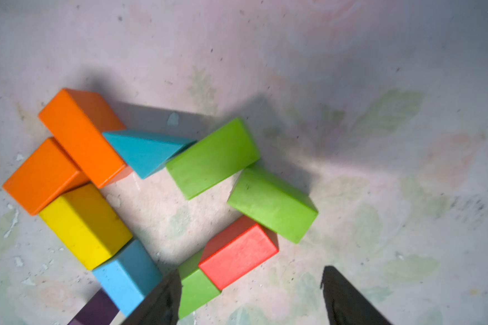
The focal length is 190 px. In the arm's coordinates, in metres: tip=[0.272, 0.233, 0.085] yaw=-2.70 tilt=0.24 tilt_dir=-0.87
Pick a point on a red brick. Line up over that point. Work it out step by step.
Red brick: pixel (238, 252)
Where the gripper would land: (251, 223)
Error right in the image ≈ -0.010 m
Error up in the image ≈ -0.023 m
Image right, in the arm's axes = (cos(yaw), sin(yaw)) = (cos(-2.70), sin(-2.70)) = (-0.904, -0.427)
Image up, in the arm's axes = (-sin(yaw), cos(yaw)) = (0.427, -0.904)
Move = error right · image right + error up · image up = -0.010 · (-0.904, -0.427) + (-0.023) · (0.427, -0.904) = (-0.001, 0.025) m
Target = tip + move = (0.272, 0.233) + (-0.001, 0.025) = (0.271, 0.258) m
Distance to move = √((-0.001)² + 0.025²) = 0.025 m
Lined up before the move (within 0.02 m)? 0.025 ≥ 0.02, so no
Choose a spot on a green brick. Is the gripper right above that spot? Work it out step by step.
Green brick: pixel (212, 157)
Where the gripper would land: (251, 223)
Error right in the image ≈ -0.027 m
Error up in the image ≈ 0.047 m
Image right, in the arm's axes = (cos(yaw), sin(yaw)) = (cos(-2.70), sin(-2.70)) = (-0.904, -0.427)
Image up, in the arm's axes = (-sin(yaw), cos(yaw)) = (0.427, -0.904)
Move = error right · image right + error up · image up = -0.027 · (-0.904, -0.427) + 0.047 · (0.427, -0.904) = (0.044, -0.031) m
Target = tip + move = (0.272, 0.233) + (0.044, -0.031) = (0.316, 0.202) m
Distance to move = √(0.044² + (-0.031)²) = 0.054 m
Lined up (within 0.02 m)? 0.054 ≥ 0.02, so no
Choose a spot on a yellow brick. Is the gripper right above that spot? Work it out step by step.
Yellow brick: pixel (85, 226)
Where the gripper would land: (251, 223)
Error right in the image ≈ -0.131 m
Error up in the image ≈ -0.006 m
Image right, in the arm's axes = (cos(yaw), sin(yaw)) = (cos(-2.70), sin(-2.70)) = (-0.904, -0.427)
Image up, in the arm's axes = (-sin(yaw), cos(yaw)) = (0.427, -0.904)
Move = error right · image right + error up · image up = -0.131 · (-0.904, -0.427) + (-0.006) · (0.427, -0.904) = (0.116, 0.061) m
Target = tip + move = (0.272, 0.233) + (0.116, 0.061) = (0.388, 0.294) m
Distance to move = √(0.116² + 0.061²) = 0.131 m
Lined up (within 0.02 m)? 0.131 ≥ 0.02, so no
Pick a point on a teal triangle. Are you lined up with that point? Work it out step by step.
Teal triangle: pixel (146, 152)
Where the gripper would land: (251, 223)
Error right in the image ≈ -0.073 m
Error up in the image ≈ 0.050 m
Image right, in the arm's axes = (cos(yaw), sin(yaw)) = (cos(-2.70), sin(-2.70)) = (-0.904, -0.427)
Image up, in the arm's axes = (-sin(yaw), cos(yaw)) = (0.427, -0.904)
Move = error right · image right + error up · image up = -0.073 · (-0.904, -0.427) + 0.050 · (0.427, -0.904) = (0.087, -0.014) m
Target = tip + move = (0.272, 0.233) + (0.087, -0.014) = (0.359, 0.219) m
Distance to move = √(0.087² + (-0.014)²) = 0.088 m
Lined up (within 0.02 m)? 0.088 ≥ 0.02, so no
